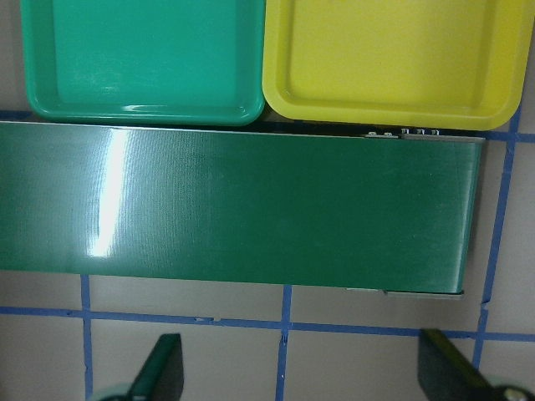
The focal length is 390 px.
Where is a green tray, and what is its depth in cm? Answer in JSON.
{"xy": [164, 62], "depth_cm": 42.3}
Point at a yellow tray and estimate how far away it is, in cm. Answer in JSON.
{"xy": [415, 63], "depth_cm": 41.6}
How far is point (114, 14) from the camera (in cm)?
41.5
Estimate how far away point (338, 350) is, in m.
0.483
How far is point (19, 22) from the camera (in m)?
0.422
